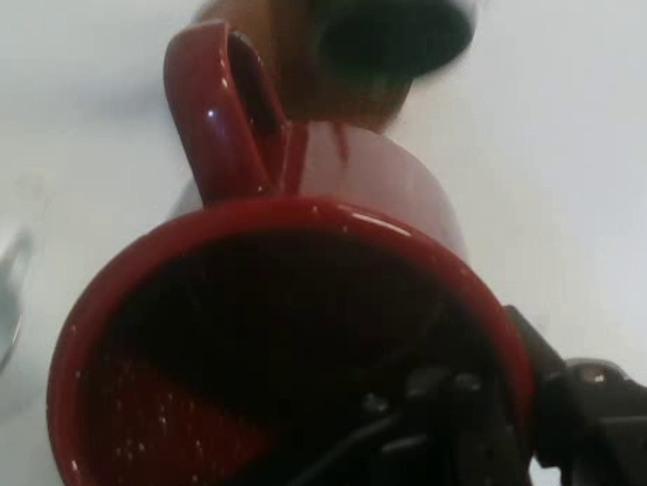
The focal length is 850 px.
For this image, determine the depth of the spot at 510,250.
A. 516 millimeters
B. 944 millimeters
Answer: A.
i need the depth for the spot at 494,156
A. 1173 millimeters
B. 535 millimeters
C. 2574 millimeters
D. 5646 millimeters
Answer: B.
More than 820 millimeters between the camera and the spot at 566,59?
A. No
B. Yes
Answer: A.
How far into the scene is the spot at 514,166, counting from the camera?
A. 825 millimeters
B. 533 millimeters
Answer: B.
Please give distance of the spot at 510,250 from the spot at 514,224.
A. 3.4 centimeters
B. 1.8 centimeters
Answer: B.
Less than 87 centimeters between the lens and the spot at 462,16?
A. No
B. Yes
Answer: B.
